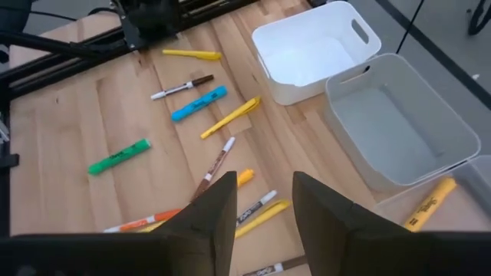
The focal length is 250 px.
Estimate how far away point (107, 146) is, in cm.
48.2
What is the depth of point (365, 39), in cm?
44.5
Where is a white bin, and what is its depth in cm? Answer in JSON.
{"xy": [312, 44], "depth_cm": 52.4}
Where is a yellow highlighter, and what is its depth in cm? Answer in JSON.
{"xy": [280, 205], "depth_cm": 39.2}
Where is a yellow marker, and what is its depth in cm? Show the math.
Location: (248, 106)
Edges: (201, 137), (259, 99)
Size in the image = √((259 − 201)² + (137 − 99)²) = 69 px
Physical size ≈ 13.3 cm
Depth = focal length × physical size ÷ size in the image = 250 × 13.3 ÷ 69 = 48.2 cm
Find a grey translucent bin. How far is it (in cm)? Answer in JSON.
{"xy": [406, 138], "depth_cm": 41.9}
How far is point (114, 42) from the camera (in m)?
0.57
